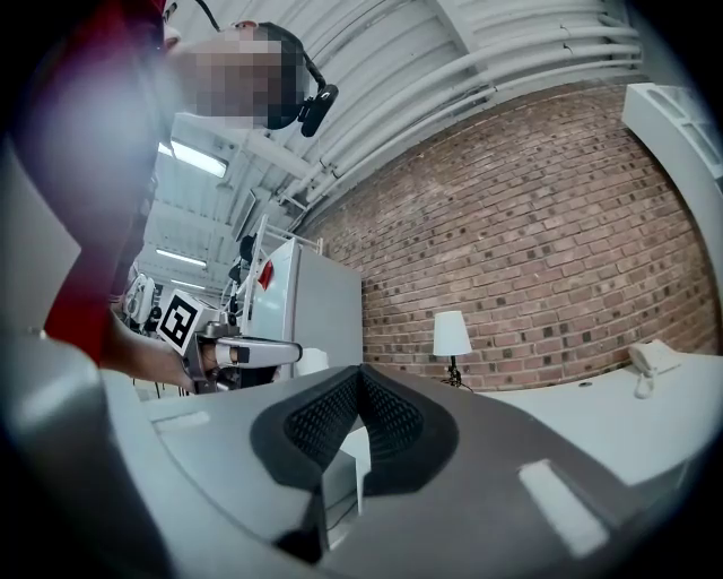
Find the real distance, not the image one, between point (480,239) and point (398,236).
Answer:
approximately 21 inches
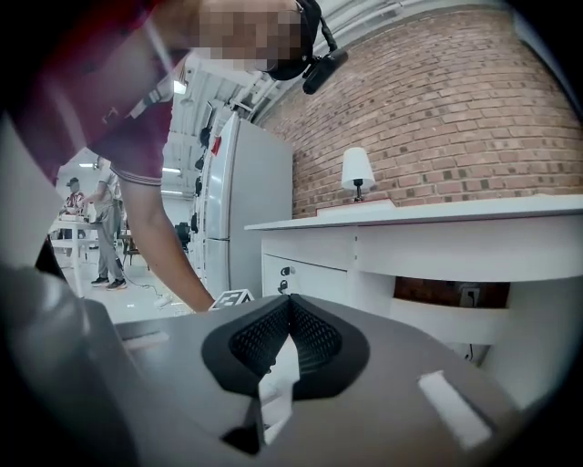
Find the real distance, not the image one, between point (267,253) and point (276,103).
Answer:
approximately 83 inches
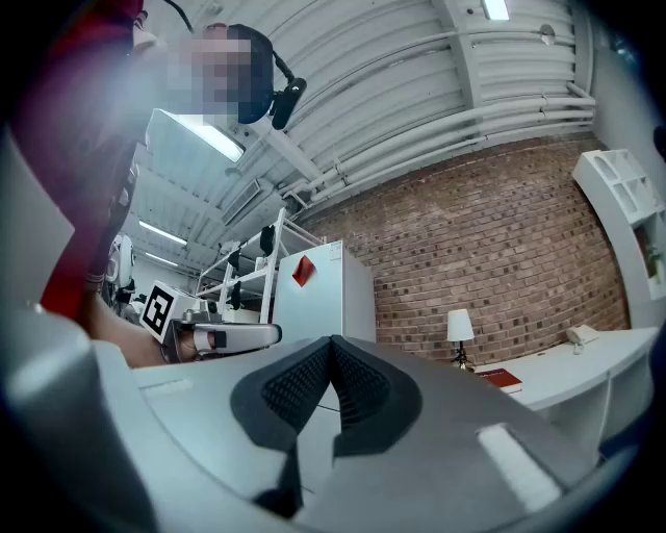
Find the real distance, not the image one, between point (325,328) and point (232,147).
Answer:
approximately 70 inches
